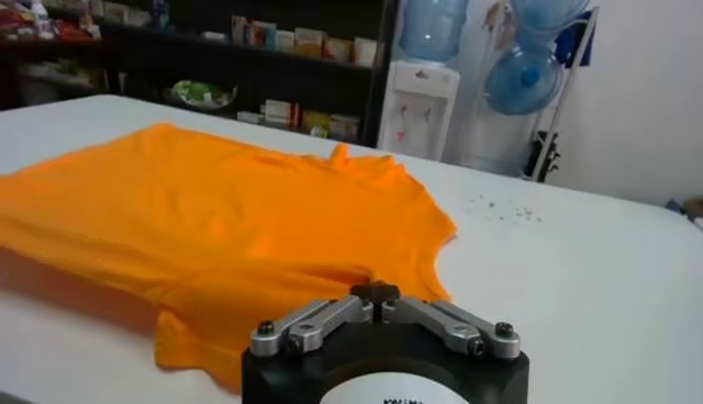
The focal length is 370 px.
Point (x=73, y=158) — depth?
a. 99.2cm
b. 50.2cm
b. 50.2cm
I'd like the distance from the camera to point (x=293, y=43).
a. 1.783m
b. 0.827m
a. 1.783m
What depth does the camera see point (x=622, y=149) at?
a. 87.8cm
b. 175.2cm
b. 175.2cm
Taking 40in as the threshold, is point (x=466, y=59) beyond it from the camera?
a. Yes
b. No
a. Yes
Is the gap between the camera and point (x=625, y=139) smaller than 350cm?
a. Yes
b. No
a. Yes
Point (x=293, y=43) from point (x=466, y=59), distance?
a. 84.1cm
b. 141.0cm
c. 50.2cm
a. 84.1cm
